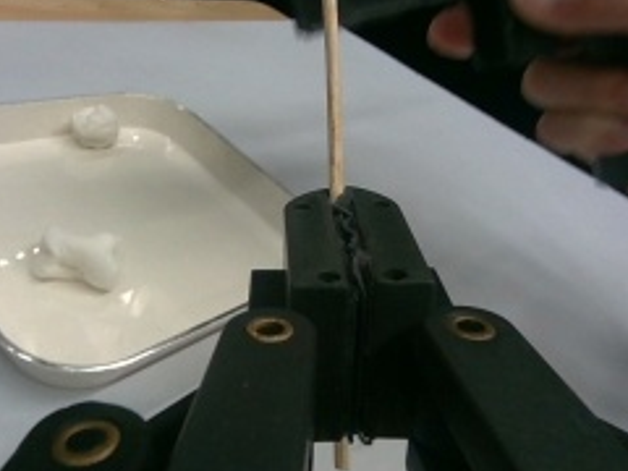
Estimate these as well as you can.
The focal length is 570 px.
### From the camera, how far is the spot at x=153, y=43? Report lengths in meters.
0.407

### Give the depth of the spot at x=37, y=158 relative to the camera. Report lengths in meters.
0.256

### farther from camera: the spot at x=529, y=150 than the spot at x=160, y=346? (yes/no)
yes

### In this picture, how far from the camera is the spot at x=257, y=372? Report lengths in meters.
0.064

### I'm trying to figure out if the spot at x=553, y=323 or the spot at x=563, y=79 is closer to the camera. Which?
spot at x=563, y=79

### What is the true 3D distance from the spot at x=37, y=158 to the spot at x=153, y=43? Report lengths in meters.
0.184

